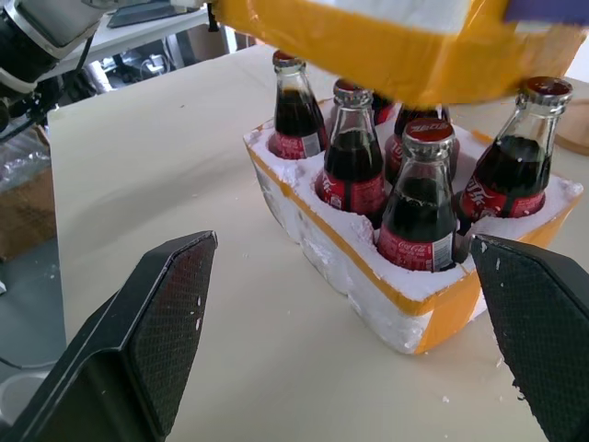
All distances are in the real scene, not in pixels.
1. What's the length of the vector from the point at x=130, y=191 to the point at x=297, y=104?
29.2 centimeters
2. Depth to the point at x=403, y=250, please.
23.6 centimeters
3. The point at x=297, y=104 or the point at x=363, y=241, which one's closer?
The point at x=363, y=241
